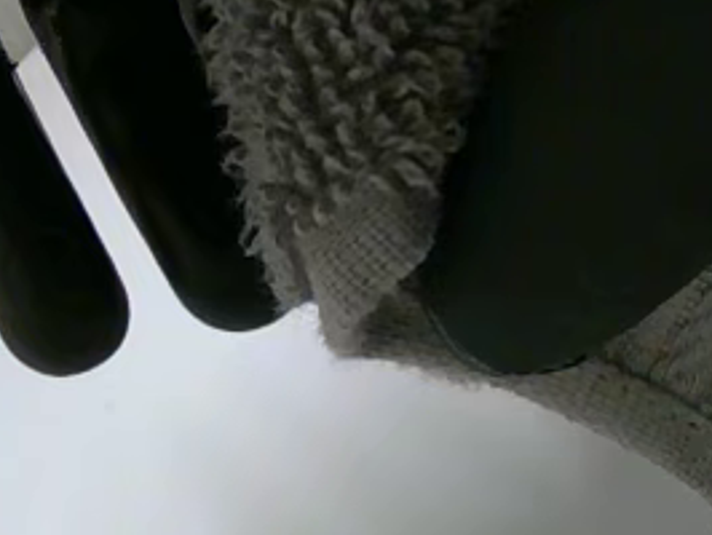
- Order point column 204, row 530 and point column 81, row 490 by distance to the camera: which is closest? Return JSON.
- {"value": "point column 204, row 530"}
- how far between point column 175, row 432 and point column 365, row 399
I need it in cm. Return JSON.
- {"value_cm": 8.0}
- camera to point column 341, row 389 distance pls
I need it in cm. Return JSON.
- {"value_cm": 32.4}
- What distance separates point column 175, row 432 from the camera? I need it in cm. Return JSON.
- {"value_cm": 35.8}
